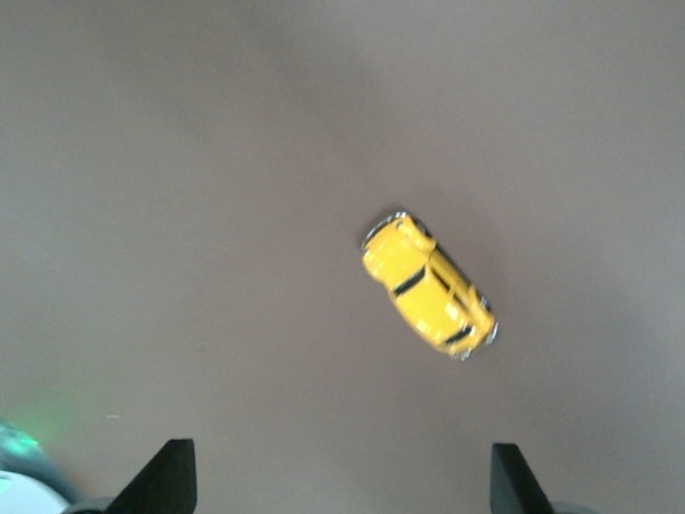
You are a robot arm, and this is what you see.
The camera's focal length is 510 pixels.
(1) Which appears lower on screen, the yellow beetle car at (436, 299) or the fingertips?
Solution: the fingertips
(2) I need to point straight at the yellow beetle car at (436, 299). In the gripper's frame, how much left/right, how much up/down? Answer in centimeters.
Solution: right by 4.8 centimeters, then up by 2.2 centimeters
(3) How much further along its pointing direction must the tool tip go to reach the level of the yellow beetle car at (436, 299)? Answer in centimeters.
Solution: around 16.5 centimeters
